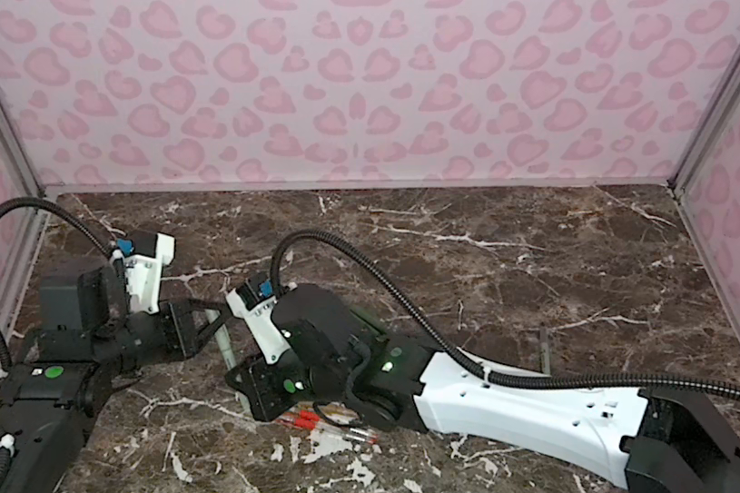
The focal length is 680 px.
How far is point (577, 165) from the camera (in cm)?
125.4
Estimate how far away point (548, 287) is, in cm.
108.9
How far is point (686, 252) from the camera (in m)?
1.132
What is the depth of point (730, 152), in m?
1.144
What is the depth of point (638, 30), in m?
1.036
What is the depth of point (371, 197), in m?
1.219
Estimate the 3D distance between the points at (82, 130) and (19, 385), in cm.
68.9
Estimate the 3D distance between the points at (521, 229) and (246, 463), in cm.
60.4
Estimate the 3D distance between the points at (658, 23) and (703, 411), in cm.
74.0
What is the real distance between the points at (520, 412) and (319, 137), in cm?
74.9
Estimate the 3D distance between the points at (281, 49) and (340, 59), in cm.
9.5
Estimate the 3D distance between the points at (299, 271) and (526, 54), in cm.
49.8
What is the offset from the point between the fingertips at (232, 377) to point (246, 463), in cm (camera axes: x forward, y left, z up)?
9.7, -0.5, -13.4
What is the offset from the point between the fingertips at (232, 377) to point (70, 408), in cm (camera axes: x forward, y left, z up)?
-24.4, 10.3, 2.2
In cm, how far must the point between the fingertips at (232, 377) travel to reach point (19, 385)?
27.5
